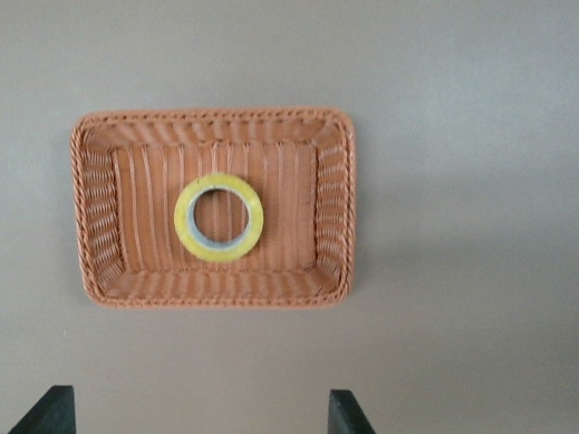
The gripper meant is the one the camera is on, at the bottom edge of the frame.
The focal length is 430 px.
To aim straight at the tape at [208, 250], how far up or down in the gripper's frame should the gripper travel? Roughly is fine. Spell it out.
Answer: up by three centimetres
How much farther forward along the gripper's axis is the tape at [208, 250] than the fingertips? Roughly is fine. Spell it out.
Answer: forty centimetres
